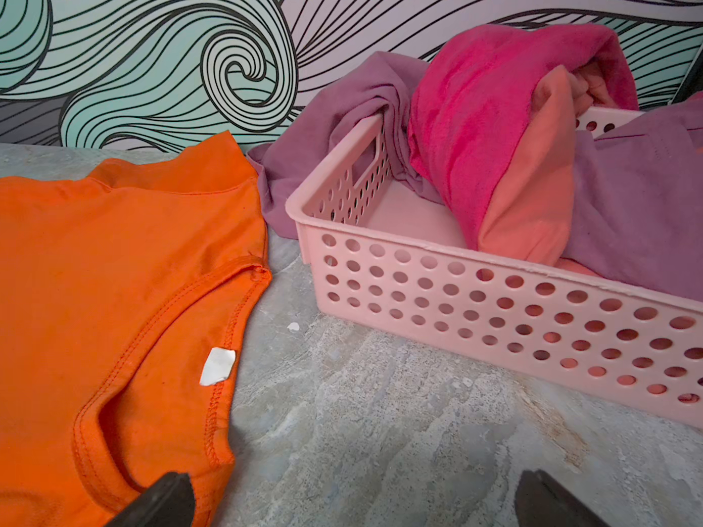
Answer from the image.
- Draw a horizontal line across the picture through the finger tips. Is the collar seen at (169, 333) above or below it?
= above
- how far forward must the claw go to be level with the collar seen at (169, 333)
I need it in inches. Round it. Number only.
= 5
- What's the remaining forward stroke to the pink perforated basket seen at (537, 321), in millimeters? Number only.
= 92
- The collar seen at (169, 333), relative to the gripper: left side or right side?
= left
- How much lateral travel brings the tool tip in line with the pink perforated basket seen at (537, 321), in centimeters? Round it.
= right by 10
